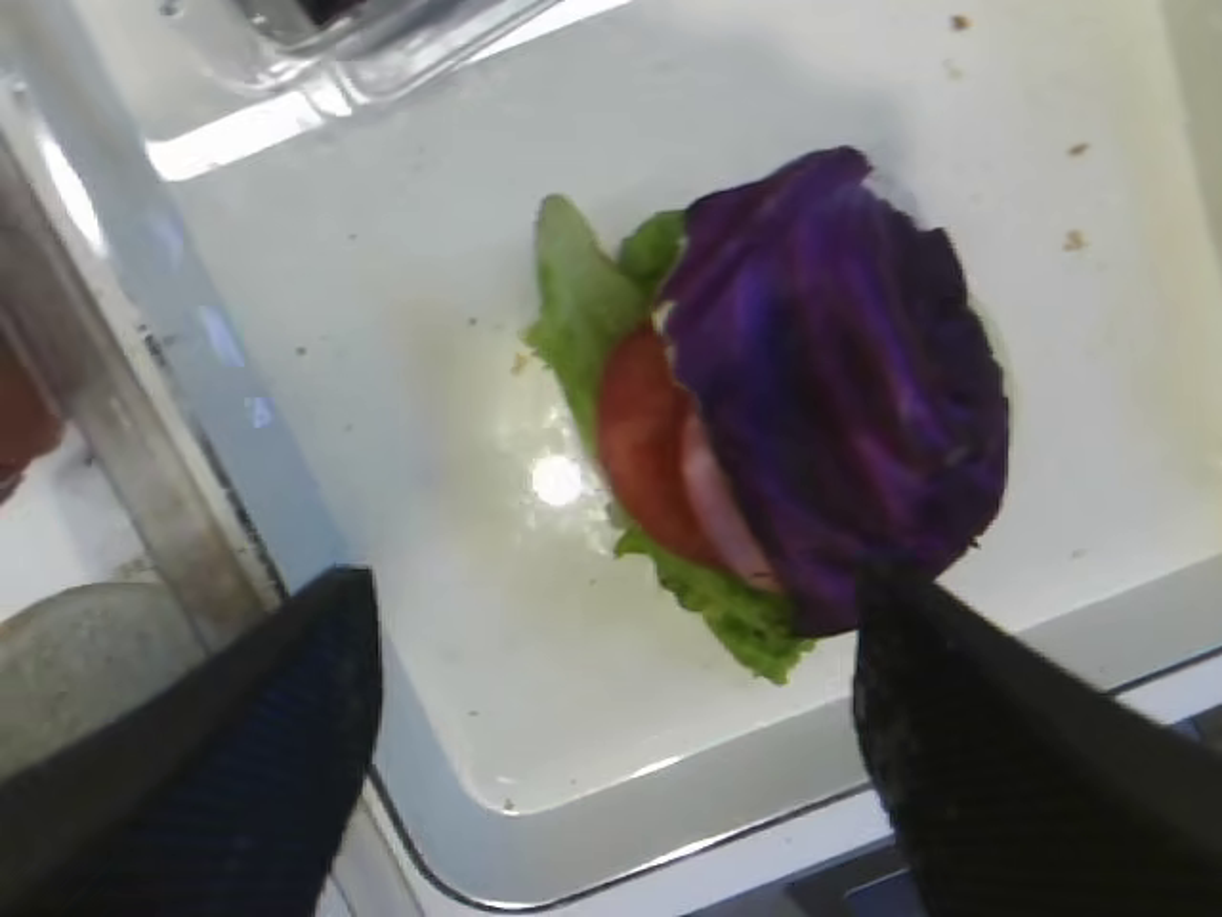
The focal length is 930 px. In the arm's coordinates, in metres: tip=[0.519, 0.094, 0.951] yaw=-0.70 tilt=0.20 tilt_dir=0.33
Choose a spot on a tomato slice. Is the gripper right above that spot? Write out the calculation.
Tomato slice: at (640, 446)
Going straight down, the gripper lands at: (565, 435)
Offset right in the image: about 0.014 m
Offset up in the image: about 0.005 m
Image right, in the arm's axes = (cos(yaw), sin(yaw)) = (cos(-0.70), sin(-0.70)) = (0.765, -0.644)
Image up, in the arm's axes = (-sin(yaw), cos(yaw)) = (0.644, 0.765)
Move = offset right * image right + offset up * image up = 0.014 * (0.765, -0.644) + 0.005 * (0.644, 0.765) = (0.014, -0.005) m
Goal = tip + move = (0.519, 0.094) + (0.014, -0.005) = (0.533, 0.089) m
Distance to move = sqrt(0.014^2 + (-0.005)^2) = 0.015 m
Lined up (within 0.02 m)? 0.015 < 0.02, so yes
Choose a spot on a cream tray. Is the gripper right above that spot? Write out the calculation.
Cream tray: at (480, 633)
Going straight down, the gripper lands at: (565, 435)
Offset right in the image: about -0.023 m
Offset up in the image: about -0.053 m
Image right, in the arm's axes = (cos(yaw), sin(yaw)) = (cos(-0.70), sin(-0.70)) = (0.765, -0.644)
Image up, in the arm's axes = (-sin(yaw), cos(yaw)) = (0.644, 0.765)
Move = offset right * image right + offset up * image up = -0.023 * (0.765, -0.644) + (-0.053) * (0.644, 0.765) = (-0.052, -0.026) m
Goal = tip + move = (0.519, 0.094) + (-0.052, -0.026) = (0.467, 0.068) m
Distance to move = sqrt((-0.052)^2 + (-0.026)^2) = 0.058 m
Lined up (within 0.02 m)? 0.058 >= 0.02, so no
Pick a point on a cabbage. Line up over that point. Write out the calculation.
Cabbage: at (841, 383)
Going straight down, the gripper lands at: (565, 435)
Offset right in the image: about 0.050 m
Offset up in the image: about 0.021 m
Image right, in the arm's axes = (cos(yaw), sin(yaw)) = (cos(-0.70), sin(-0.70)) = (0.765, -0.644)
Image up, in the arm's axes = (-sin(yaw), cos(yaw)) = (0.644, 0.765)
Move = offset right * image right + offset up * image up = 0.050 * (0.765, -0.644) + 0.021 * (0.644, 0.765) = (0.052, -0.016) m
Goal = tip + move = (0.519, 0.094) + (0.052, -0.016) = (0.571, 0.078) m
Distance to move = sqrt(0.052^2 + (-0.016)^2) = 0.054 m
Lined up before moving (within 0.02 m)? 0.054 >= 0.02, so no
